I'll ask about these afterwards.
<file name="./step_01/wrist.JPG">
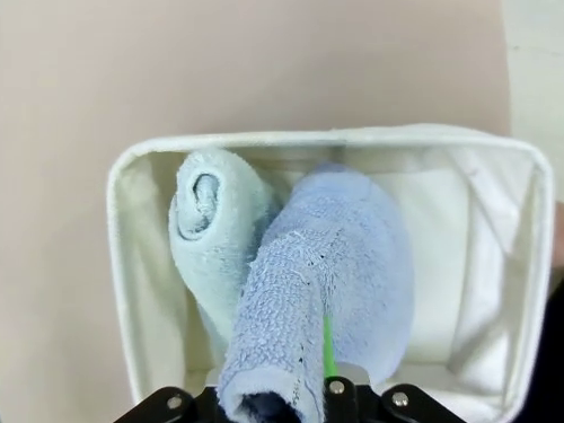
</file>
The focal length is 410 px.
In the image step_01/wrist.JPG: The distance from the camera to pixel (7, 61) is 13.5 inches.
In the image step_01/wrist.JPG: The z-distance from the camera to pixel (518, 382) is 10.2 inches.
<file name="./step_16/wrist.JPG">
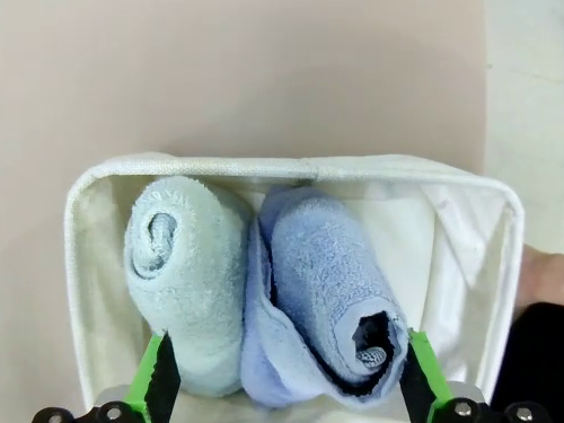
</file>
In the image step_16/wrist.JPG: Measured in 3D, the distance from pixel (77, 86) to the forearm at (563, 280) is 19.8 inches.
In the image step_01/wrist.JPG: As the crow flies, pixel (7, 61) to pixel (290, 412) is 17.3 inches.
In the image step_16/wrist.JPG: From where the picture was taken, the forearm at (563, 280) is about 13.8 inches away.
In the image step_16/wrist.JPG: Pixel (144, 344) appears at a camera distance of 11.1 inches.
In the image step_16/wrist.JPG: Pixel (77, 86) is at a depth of 12.5 inches.
